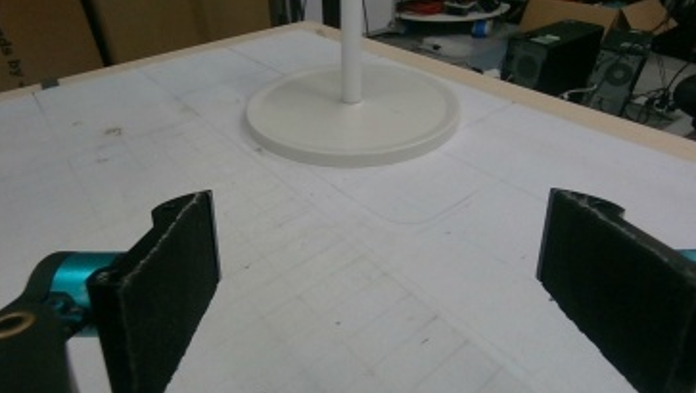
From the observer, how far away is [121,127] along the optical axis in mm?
405

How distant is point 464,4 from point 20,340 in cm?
289.3

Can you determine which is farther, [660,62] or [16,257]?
[660,62]

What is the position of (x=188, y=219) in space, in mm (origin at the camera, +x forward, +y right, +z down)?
(85, -33, 5)

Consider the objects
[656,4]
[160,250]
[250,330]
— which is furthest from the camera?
[656,4]

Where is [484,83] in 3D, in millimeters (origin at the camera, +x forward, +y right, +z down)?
(481, 155, -130)

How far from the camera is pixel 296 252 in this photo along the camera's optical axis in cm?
25.9

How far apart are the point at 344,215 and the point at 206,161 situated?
13.8 cm

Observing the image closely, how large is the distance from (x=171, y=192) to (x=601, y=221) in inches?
11.61

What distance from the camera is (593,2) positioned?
2.262 metres

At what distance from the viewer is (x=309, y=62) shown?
0.544 meters

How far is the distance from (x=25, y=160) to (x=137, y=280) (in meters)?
0.392

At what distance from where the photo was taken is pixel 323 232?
0.895 ft

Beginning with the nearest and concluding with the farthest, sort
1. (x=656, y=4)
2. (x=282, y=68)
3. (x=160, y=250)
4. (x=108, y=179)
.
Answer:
(x=160, y=250)
(x=108, y=179)
(x=282, y=68)
(x=656, y=4)

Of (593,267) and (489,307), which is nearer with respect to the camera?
(593,267)

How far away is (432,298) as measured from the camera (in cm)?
22.7

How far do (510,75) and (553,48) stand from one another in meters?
0.182

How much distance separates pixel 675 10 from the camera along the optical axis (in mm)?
2383

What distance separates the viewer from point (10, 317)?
0.058 m

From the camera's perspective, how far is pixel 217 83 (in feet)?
1.608

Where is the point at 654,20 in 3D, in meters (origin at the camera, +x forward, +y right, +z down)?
(2.147, 1.552, -0.895)

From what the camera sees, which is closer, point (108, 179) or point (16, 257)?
point (16, 257)

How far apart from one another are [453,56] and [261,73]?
2015mm
